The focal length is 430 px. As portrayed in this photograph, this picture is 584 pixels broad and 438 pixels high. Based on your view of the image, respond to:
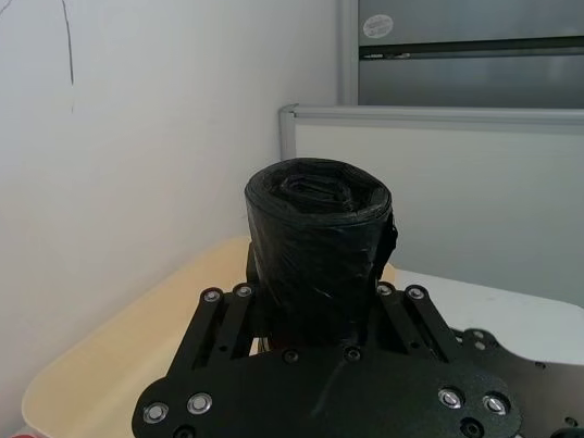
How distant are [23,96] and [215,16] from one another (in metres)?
0.31

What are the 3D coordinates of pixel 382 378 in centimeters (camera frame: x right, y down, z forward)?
(2.5, 4.4, 11.6)

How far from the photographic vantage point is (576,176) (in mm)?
681

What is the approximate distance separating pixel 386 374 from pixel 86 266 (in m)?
0.45

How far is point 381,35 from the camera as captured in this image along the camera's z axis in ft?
3.32

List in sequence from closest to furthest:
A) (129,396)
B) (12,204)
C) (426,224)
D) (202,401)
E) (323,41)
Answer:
(202,401) < (12,204) < (129,396) < (426,224) < (323,41)

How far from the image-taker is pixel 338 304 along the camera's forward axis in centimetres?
14.7

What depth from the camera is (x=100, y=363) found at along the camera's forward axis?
0.45 m

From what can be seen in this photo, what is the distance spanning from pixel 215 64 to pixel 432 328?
56.4 centimetres

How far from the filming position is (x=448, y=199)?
0.77 metres

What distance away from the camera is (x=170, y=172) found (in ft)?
1.89

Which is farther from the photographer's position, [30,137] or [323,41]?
[323,41]

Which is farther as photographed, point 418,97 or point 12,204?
point 418,97

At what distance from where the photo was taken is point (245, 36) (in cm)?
67.3

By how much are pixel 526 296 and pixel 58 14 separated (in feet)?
2.28

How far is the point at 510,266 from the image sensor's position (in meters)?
0.77

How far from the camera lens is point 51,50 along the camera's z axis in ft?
1.31

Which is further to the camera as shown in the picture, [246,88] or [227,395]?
[246,88]

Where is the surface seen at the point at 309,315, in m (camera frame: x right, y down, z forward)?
(0.006, 0.034, 0.149)

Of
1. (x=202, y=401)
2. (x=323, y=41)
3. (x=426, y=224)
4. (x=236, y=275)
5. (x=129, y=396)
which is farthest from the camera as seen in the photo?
(x=323, y=41)

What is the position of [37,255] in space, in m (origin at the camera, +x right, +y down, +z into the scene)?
(-0.253, 0.037, 0.425)

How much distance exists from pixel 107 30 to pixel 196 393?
0.45 m

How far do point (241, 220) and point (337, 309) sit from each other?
24.69 inches
